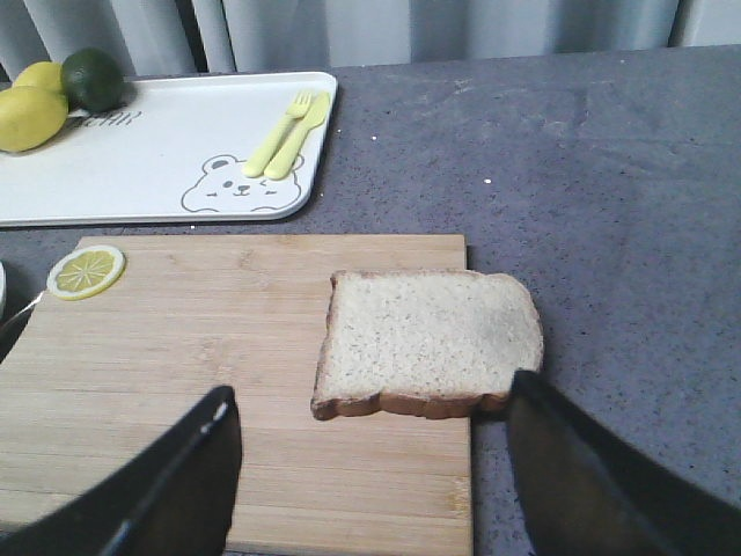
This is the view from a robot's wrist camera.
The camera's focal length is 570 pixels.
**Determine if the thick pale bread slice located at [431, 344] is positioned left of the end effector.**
no

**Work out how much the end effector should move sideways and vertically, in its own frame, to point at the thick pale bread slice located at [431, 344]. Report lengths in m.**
Move 0.036 meters to the right and 0.101 meters down.

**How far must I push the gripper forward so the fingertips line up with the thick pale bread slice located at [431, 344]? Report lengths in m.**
0.219 meters or so.

